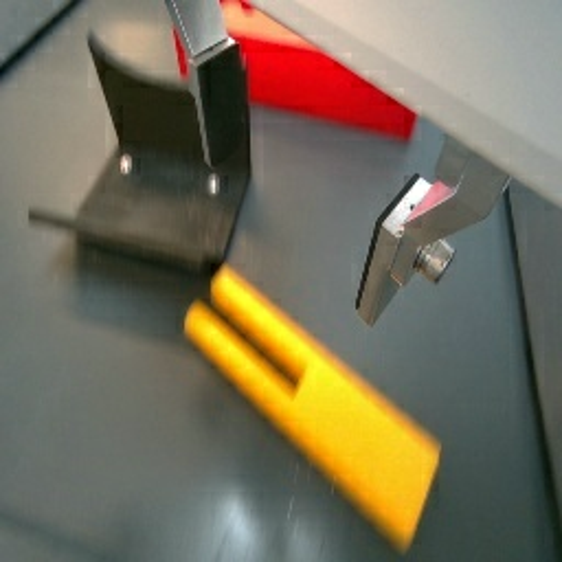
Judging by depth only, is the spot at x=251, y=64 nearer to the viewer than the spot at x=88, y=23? Yes.
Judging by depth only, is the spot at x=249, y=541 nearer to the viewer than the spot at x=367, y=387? Yes.
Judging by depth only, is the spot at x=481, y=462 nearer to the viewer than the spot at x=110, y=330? Yes.
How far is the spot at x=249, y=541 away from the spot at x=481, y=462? Roughly 13.0cm.
